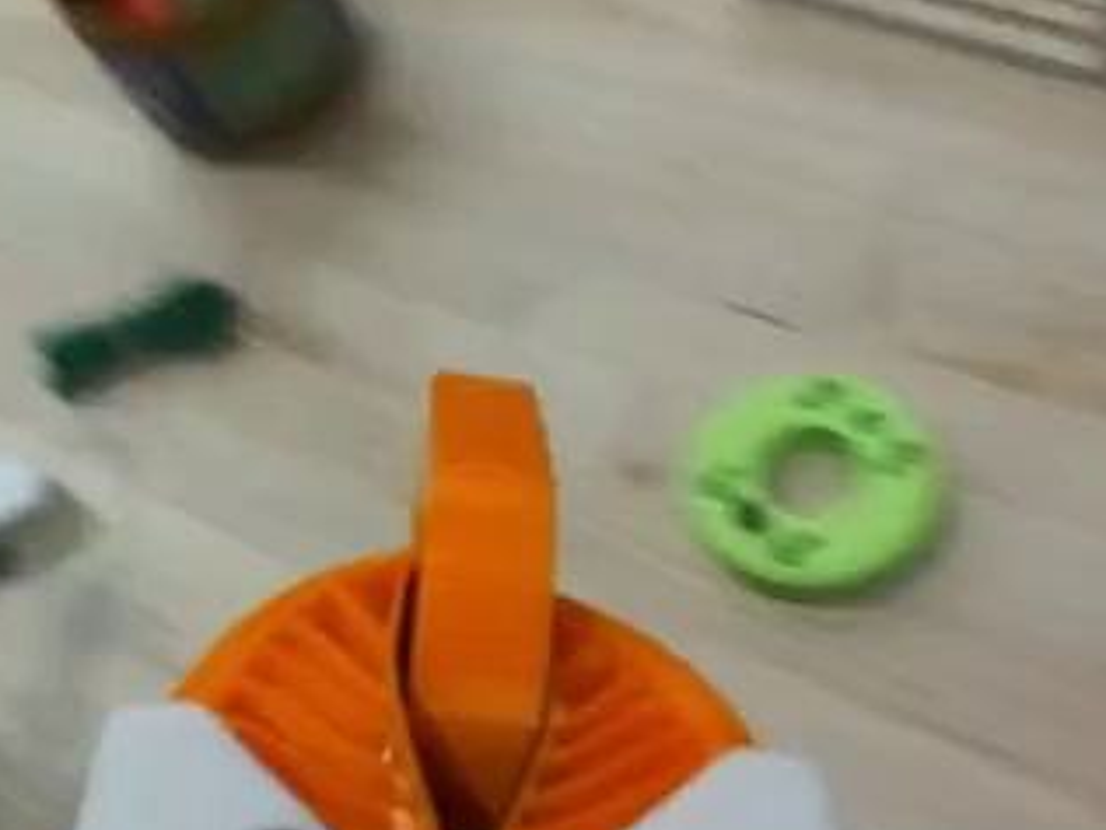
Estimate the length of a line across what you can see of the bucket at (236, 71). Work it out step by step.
Physical span ≈ 13.7 cm
Edge pixels: (82, 42), (358, 42)
Span in the image = 358 - 82 = 276 px
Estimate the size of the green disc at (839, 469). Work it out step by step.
Physical span ≈ 8.9 cm
Edge pixels: (698, 541), (923, 428)
Span in the image = √((923 - 698)² + (541 - 428)²) = 252 px
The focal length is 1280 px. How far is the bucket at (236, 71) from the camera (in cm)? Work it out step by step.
Depth = focal length × physical span / span in the image = 1280 × 13.7 / 276 = 63.5 cm
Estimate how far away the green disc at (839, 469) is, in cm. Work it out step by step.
Depth = focal length × physical span / span in the image = 1280 × 8.9 / 252 = 45.2 cm
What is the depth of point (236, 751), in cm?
15.1
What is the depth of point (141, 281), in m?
0.651
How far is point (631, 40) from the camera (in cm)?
61.5
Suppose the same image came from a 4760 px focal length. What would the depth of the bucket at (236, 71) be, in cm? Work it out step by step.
Depth = focal length × physical span / span in the image = 4760 × 13.7 / 276 = 236.3 cm
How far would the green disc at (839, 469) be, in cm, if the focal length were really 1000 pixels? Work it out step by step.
Depth = focal length × physical span / span in the image = 1000 × 8.9 / 252 = 35.3 cm
